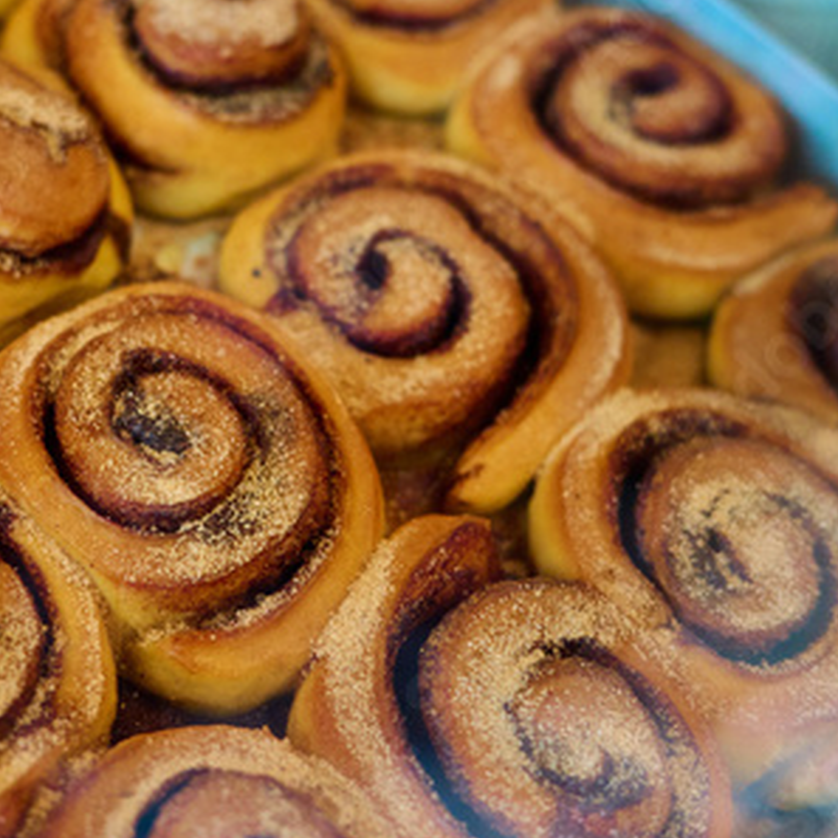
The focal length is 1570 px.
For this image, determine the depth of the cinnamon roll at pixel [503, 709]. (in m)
0.355
